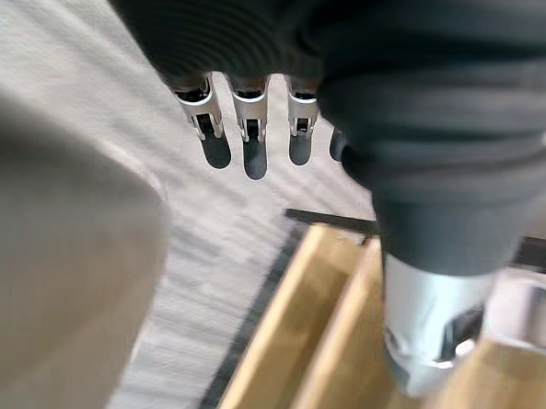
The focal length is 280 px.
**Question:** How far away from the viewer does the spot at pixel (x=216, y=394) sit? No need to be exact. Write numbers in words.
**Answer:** six hundred fifty-seven millimetres

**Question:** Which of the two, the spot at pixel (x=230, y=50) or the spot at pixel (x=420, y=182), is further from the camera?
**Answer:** the spot at pixel (x=230, y=50)

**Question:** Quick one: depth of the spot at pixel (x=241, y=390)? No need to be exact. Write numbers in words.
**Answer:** five hundred sixty-eight millimetres

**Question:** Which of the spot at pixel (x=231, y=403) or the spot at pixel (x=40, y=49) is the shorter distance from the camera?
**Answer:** the spot at pixel (x=40, y=49)

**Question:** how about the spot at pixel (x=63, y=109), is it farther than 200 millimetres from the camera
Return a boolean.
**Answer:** true

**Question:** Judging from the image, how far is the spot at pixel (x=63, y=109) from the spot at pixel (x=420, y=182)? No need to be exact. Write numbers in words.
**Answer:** five hundred seventy-nine millimetres

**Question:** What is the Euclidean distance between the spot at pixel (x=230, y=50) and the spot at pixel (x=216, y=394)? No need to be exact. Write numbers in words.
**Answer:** seven hundred seventy-two millimetres

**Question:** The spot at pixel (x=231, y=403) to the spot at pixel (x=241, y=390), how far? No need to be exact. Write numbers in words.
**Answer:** thirty-two millimetres

